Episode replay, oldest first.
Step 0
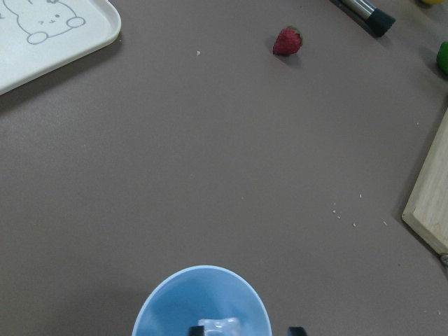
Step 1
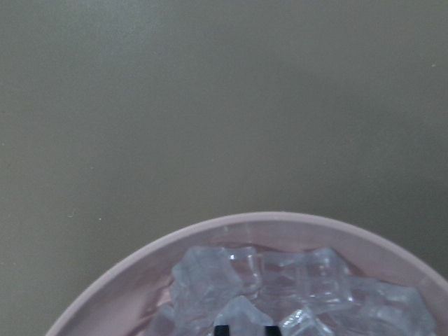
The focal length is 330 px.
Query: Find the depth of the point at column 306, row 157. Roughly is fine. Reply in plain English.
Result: The distance from the camera to the point at column 306, row 157 is 233 millimetres.
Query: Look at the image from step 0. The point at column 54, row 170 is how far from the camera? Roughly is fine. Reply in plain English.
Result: Seen from the camera, the point at column 54, row 170 lies at a depth of 256 millimetres.
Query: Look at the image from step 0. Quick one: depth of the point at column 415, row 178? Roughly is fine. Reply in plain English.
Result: The range from the camera to the point at column 415, row 178 is 401 millimetres.
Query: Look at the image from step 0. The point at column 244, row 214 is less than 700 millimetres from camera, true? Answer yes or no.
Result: yes
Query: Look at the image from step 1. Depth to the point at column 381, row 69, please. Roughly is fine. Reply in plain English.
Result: The point at column 381, row 69 lies at roughly 250 millimetres from the camera.
